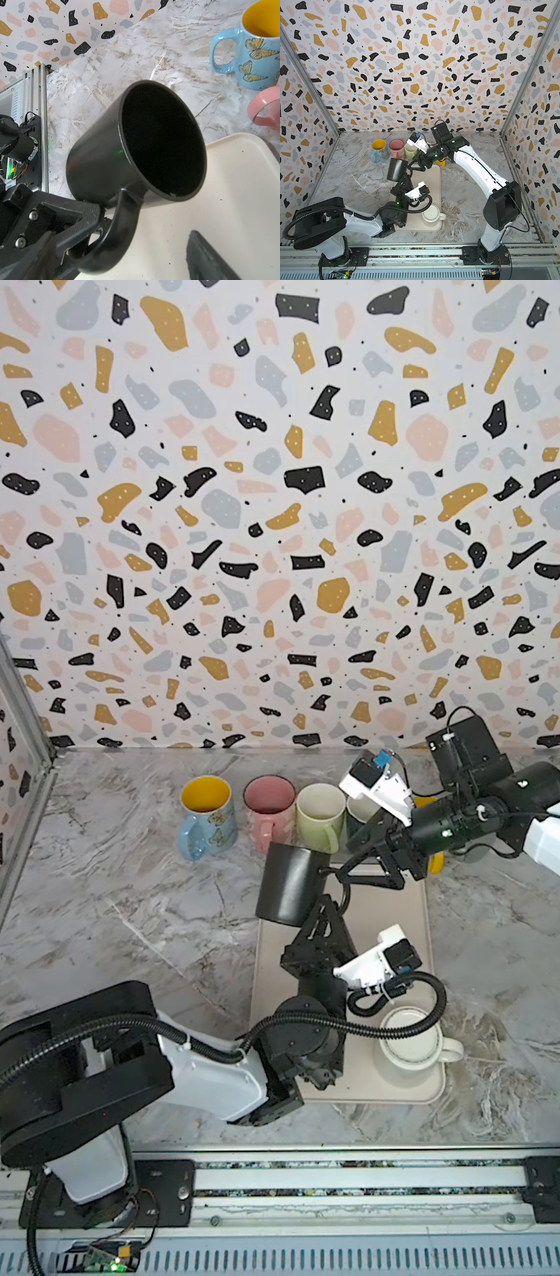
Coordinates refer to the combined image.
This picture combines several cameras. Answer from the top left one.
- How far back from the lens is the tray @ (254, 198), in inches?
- Maybe 12.4 inches.
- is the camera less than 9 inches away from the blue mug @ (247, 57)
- No.
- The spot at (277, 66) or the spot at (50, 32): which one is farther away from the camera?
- Farther: the spot at (50, 32)
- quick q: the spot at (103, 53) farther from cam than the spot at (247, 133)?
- Yes.
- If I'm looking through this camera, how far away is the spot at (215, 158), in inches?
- That's 13.8 inches.
